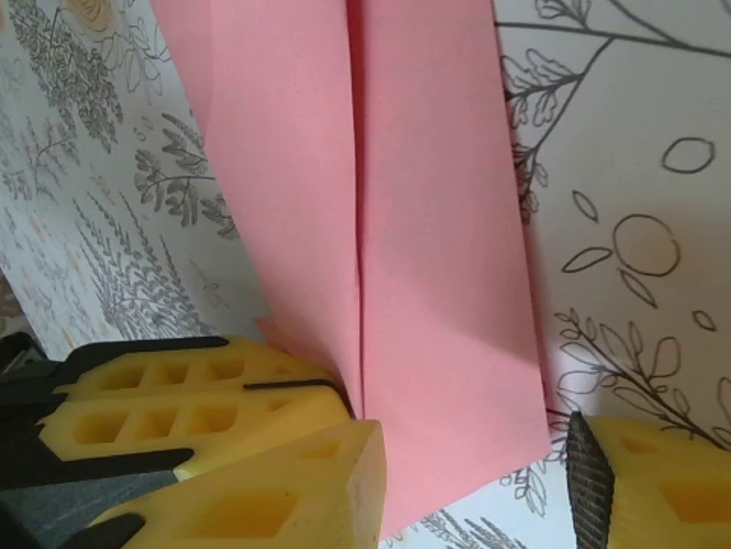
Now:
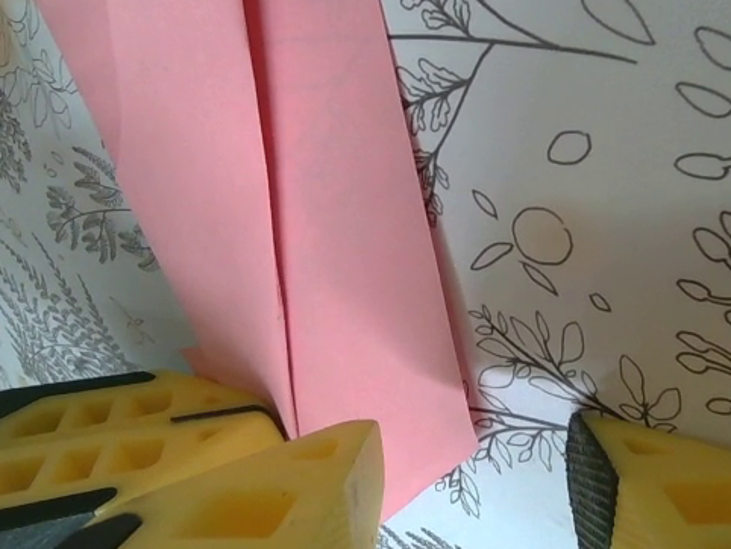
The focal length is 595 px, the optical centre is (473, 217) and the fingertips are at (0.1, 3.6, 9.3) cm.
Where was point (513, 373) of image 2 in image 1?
[597, 381]
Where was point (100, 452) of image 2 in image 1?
[178, 412]
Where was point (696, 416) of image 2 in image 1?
out of view
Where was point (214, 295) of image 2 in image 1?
[291, 269]
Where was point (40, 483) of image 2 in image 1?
[124, 436]
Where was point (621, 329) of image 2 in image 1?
[724, 351]
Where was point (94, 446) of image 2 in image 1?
[173, 406]
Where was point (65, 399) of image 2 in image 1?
[146, 357]
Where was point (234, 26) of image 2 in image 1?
[334, 4]
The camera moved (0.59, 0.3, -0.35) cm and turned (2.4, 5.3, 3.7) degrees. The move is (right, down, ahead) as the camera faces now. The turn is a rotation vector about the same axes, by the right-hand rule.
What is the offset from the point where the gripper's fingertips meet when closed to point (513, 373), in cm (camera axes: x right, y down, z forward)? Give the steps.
In image 1: (597, 381)
Lens distortion: small
With the camera's turn undone = (597, 381) rotated by (-2.4, -5.3, -3.7) degrees = (553, 399)
Parallax in x = 553 - 513 = 40 px
Pixels from centre = 553 - 473 = 80 px
Depth = (focal length * move right - pixels from centre * move ahead) / parallax = (595 * 0.59 - 80 * (-0.35)) / 40 = (351.05 - (-28)) / 40 = 379.05 / 40 = 9.5 cm
Right of the camera = (x - centre x) * depth / focal length = (513 - 473) * 9.5 / 595 = 0.6 cm
Down from the camera = (y - centre y) * depth / focal length = (373 - 217) * 9.5 / 595 = 2.5 cm
From the fingertips = (right, down, depth) - fingertips = (0.6, 2.5, 9.5) - (0.1, 3.6, 9.3) = (0.5, -1.1, 0.2) cm
Is that point where the fingertips would close? maybe
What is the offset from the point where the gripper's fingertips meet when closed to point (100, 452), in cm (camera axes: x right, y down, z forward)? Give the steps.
In image 1: (178, 412)
Lens distortion: small
With the camera's turn undone = (178, 412) rotated by (-2.4, -5.3, -3.7) degrees = (116, 473)
Parallax in y = 473 - 452 = 21 px
Pixels from centre = 473 - 217 = 256 px
Depth = (focal length * move down - pixels from centre * move ahead) / parallax = (595 * 0.3 - 256 * (-0.35)) / 21 = (178.5 - (-89.6)) / 21 = 268.1 / 21 = 12.8 cm
Right of the camera = (x - centre x) * depth / focal length = (100 - 473) * 12.8 / 595 = -8.0 cm
Down from the camera = (y - centre y) * depth / focal length = (452 - 217) * 12.8 / 595 = 5.1 cm
From the fingertips = (right, down, depth) - fingertips = (-8.0, 5.1, 12.8) - (0.1, 3.6, 9.3) = (-8.1, 1.5, 3.5) cm
Is that point where the fingertips would close? no
